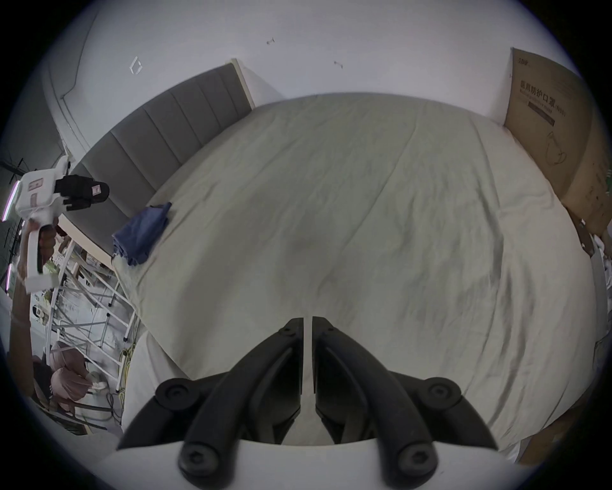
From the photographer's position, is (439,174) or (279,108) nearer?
(439,174)

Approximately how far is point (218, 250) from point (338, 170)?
0.28 m

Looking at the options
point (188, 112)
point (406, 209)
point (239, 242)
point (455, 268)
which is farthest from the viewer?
point (188, 112)

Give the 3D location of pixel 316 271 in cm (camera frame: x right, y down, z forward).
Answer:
(1.4, 3.5, 23.7)

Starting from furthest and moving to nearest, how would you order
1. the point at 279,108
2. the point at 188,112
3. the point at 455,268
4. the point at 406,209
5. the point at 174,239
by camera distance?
1. the point at 279,108
2. the point at 188,112
3. the point at 174,239
4. the point at 406,209
5. the point at 455,268

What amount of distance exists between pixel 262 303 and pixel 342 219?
0.17m

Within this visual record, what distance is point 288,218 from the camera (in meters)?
0.30

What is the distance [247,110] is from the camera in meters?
0.87

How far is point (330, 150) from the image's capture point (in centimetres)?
38.8

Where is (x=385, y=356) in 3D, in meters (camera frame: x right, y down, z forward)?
(0.088, 0.122, 0.163)

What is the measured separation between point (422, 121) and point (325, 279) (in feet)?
1.98

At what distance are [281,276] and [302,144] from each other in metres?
0.36

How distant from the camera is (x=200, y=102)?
58.7 centimetres

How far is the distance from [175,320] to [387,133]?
630 millimetres

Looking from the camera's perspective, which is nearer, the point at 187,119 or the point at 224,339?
the point at 224,339

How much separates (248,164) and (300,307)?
396 mm

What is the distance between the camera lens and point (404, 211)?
0.837ft

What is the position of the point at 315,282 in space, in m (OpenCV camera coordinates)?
(0.012, 0.048, 0.229)

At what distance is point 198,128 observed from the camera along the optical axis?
2.098ft

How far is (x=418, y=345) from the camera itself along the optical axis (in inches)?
6.25

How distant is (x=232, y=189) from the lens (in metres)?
0.39

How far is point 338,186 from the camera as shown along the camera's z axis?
12.39 inches

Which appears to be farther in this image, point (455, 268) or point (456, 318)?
point (455, 268)
